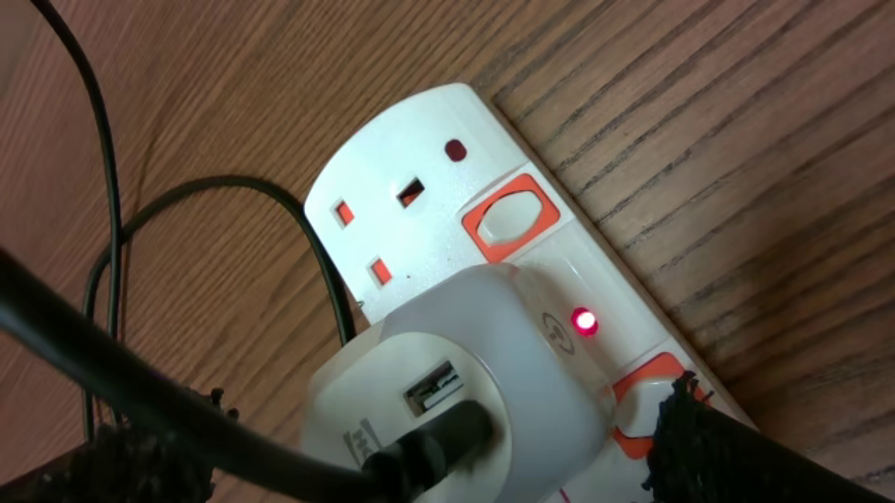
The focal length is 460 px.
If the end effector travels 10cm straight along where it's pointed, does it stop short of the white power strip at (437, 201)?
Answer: No.
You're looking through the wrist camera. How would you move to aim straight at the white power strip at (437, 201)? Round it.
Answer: 0cm left / 3cm up.
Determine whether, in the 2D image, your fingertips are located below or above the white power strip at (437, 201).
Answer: Below.
